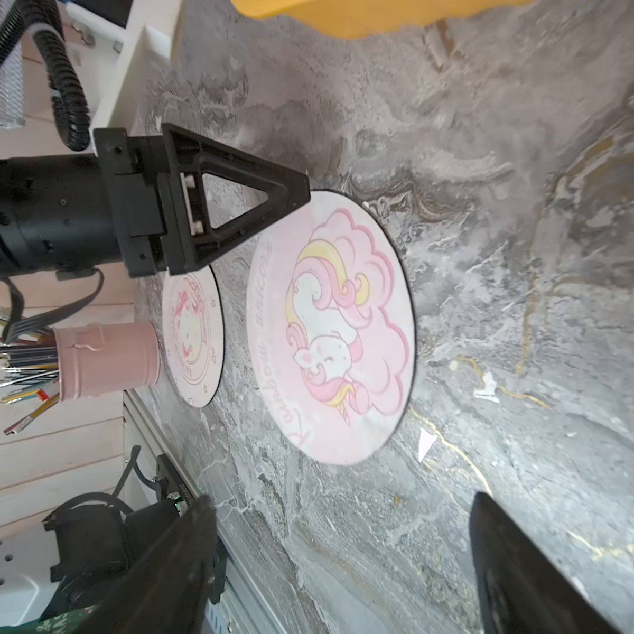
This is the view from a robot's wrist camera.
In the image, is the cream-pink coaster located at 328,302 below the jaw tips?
no
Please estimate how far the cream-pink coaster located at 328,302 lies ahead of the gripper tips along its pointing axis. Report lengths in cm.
16.3
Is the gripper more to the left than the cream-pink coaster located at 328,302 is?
no
